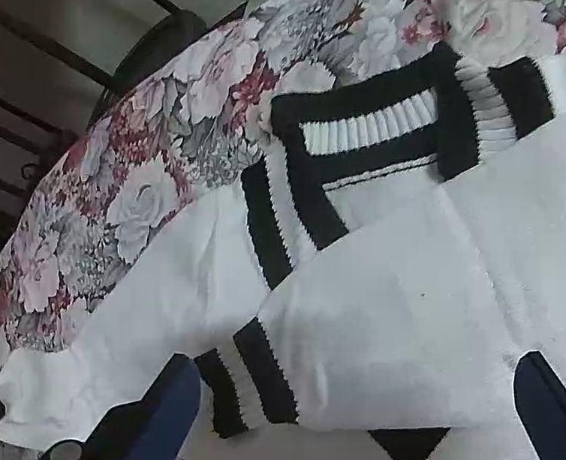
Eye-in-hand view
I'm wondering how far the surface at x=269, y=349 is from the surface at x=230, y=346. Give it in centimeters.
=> Best guess: 3.7 cm.
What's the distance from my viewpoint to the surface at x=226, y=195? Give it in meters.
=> That's 0.357 m.
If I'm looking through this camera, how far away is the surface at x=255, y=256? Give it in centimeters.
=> I'd estimate 32.4 cm.
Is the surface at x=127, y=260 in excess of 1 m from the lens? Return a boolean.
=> False
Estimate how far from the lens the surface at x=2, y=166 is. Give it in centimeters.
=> Looks like 114.3 cm.
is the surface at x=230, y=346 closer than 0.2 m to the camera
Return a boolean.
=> False
